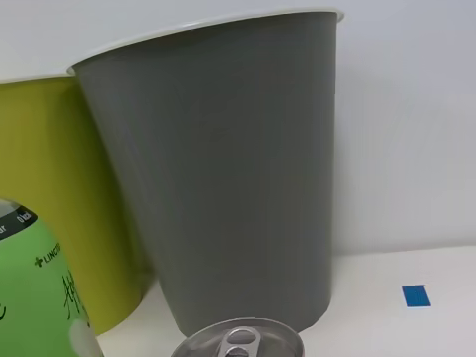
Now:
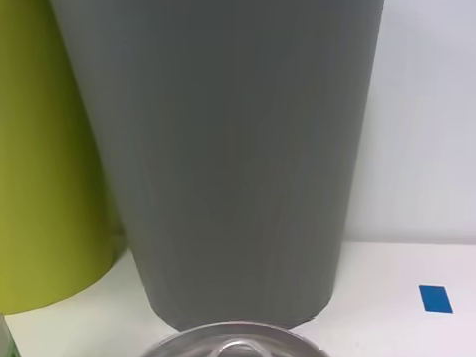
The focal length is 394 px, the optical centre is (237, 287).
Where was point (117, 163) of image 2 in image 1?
[146, 217]
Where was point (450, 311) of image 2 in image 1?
[428, 304]
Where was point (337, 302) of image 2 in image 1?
[334, 307]
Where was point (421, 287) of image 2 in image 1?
[404, 287]
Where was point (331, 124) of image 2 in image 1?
[305, 170]
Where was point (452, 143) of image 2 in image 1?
[415, 165]
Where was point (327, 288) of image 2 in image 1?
[323, 296]
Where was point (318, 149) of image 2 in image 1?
[298, 189]
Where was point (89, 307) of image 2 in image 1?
[128, 335]
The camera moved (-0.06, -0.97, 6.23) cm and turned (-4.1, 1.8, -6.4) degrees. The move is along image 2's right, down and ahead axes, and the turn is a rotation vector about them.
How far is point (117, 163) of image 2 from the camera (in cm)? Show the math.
Match in image 1: (146, 217)
Lens distortion: small
Corrected for the turn = (146, 217) rotated by (4.1, -1.8, 6.4) degrees = (141, 176)
Parallax in x = 141 − 117 = 24 px
Pixels from centre = 141 − 237 = -96 px
Depth = (focal length × move right − pixels from centre × move ahead) ÷ parallax = (394 × (-0.06) − (-96) × 6.23) ÷ 24 = (-23.64 − (-598.08)) ÷ 24 = 574.44 ÷ 24 = 23.9 cm
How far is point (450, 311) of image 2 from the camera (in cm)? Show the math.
Match in image 1: (428, 304)
Lens distortion: small
Corrected for the turn = (428, 304) rotated by (4.1, -1.8, 6.4) degrees = (411, 296)
Parallax in x = 411 − 450 = -39 px
Pixels from centre = 411 − 237 = 174 px
Depth = (focal length × move right − pixels from centre × move ahead) ÷ parallax = (394 × (-0.06) − 174 × 6.23) ÷ (-39) = (-23.64 − 1084.02) ÷ (-39) = -1107.66 ÷ (-39) = 28.4 cm
